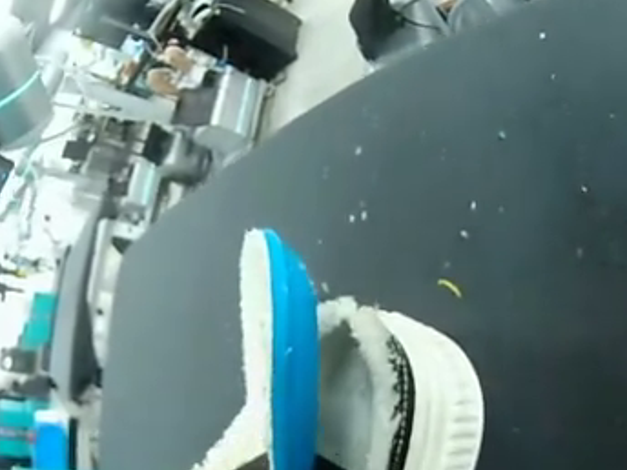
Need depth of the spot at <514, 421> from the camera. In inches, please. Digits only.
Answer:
4.5
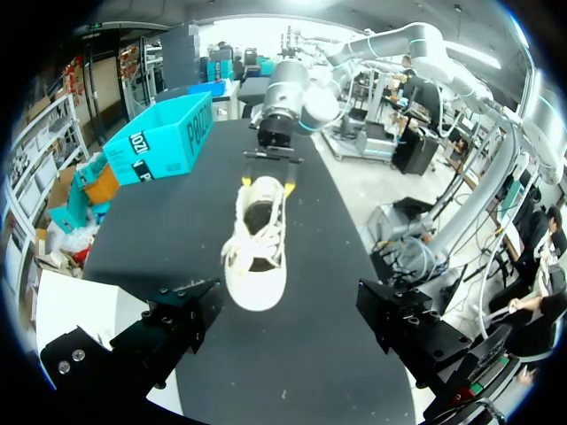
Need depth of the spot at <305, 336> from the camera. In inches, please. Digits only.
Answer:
9.7
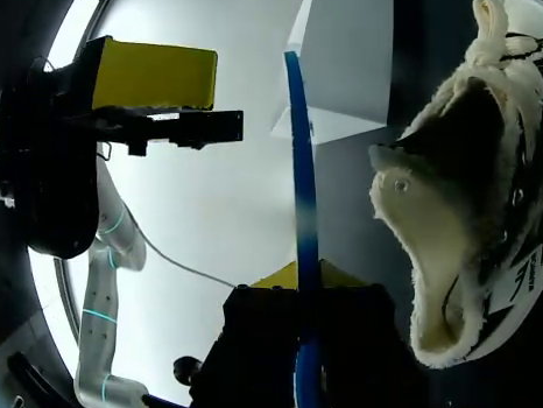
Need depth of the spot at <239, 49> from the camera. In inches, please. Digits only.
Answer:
51.7
